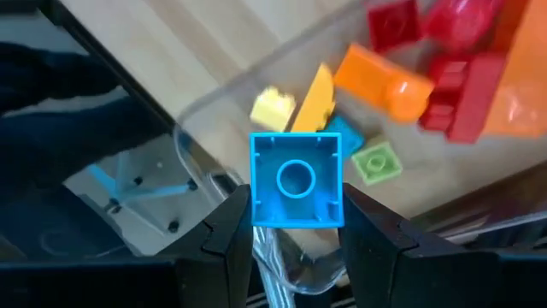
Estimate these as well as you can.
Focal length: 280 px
What's the camera depth reading for the point at (494, 161)?
Around 24.1 centimeters.
What's the camera depth reading for the point at (147, 63)?
Around 27.8 centimeters.
What's the camera depth reading for the point at (255, 77)?
Around 25.9 centimeters.
What's the camera depth reading for the point at (205, 101)?
Around 28.3 centimeters.
What's the camera depth reading for the point at (260, 91)?
Around 26.4 centimeters.
